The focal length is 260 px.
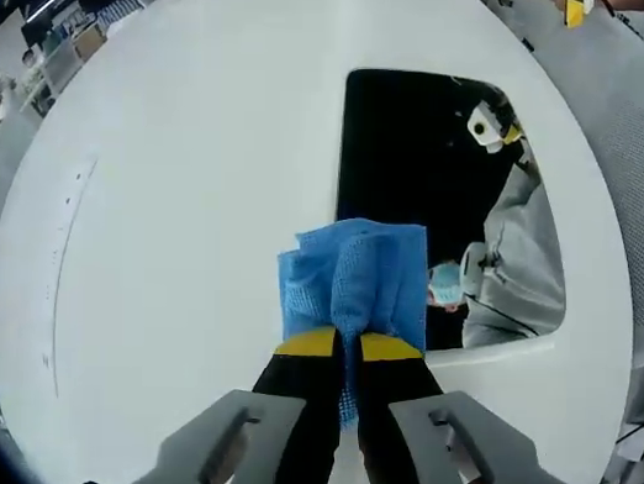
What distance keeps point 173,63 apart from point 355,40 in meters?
0.273

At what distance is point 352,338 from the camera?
0.355ft

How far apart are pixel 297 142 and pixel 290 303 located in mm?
122

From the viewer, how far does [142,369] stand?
152mm

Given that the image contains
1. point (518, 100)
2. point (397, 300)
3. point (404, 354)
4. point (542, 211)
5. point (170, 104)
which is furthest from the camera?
point (170, 104)

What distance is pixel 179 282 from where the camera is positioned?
16.9cm

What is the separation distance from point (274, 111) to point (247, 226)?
106 millimetres

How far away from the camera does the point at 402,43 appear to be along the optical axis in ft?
0.741

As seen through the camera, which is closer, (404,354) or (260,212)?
(404,354)

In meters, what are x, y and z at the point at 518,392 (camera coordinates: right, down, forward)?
(0.132, 0.108, 0.119)

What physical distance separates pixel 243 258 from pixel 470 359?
0.532 ft

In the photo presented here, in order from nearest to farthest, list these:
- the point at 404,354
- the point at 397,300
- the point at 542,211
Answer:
the point at 404,354 → the point at 397,300 → the point at 542,211

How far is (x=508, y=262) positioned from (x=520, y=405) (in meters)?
0.107

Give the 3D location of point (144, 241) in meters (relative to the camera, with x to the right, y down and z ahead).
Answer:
(-0.150, 0.002, 0.184)

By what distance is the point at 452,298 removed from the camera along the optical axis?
136 mm

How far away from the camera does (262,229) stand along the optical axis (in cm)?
17.1

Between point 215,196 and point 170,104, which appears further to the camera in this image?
point 170,104

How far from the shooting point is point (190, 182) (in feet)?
0.639

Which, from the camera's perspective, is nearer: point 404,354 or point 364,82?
point 404,354

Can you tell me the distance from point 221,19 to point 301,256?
481 millimetres

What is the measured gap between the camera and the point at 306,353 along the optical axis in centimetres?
9.6

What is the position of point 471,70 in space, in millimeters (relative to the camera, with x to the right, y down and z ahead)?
(160, -183, 202)

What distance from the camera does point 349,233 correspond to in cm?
12.5
